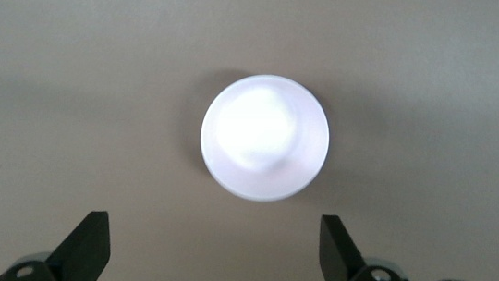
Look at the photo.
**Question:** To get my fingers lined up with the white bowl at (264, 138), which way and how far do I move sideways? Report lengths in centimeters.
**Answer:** 3.8 right

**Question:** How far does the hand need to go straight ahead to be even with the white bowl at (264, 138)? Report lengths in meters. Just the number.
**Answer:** 0.207

